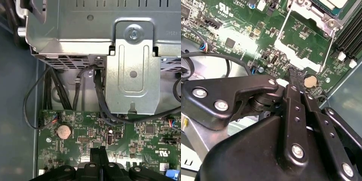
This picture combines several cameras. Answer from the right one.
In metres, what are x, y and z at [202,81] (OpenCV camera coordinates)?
(-0.036, -0.005, 0.081)

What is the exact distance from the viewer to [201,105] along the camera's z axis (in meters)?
0.067

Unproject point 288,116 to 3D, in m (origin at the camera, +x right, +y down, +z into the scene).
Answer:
(0.010, 0.014, 0.082)

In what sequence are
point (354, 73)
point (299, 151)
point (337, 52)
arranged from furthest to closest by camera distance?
point (354, 73) → point (337, 52) → point (299, 151)

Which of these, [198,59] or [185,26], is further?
[198,59]

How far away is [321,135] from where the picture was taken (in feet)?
0.268

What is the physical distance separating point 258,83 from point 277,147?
5.0 cm

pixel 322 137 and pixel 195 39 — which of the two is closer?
pixel 322 137

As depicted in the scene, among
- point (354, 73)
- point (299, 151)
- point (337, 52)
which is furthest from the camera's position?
point (354, 73)

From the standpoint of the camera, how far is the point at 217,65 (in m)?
0.225

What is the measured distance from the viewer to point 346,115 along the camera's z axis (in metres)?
0.186

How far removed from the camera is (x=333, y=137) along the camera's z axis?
0.081 meters

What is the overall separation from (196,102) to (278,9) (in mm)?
150

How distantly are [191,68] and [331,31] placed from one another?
0.601 ft

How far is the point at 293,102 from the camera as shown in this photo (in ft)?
0.323

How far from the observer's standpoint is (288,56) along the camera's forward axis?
0.498 ft

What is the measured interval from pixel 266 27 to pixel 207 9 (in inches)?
2.72

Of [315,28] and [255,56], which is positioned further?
[255,56]

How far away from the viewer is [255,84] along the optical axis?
0.102m

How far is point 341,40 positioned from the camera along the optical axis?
18.6 cm

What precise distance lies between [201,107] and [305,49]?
0.535 feet

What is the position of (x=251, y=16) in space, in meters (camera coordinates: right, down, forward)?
(-0.023, -0.087, 0.177)

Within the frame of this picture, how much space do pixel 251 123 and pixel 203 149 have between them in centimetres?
9.3
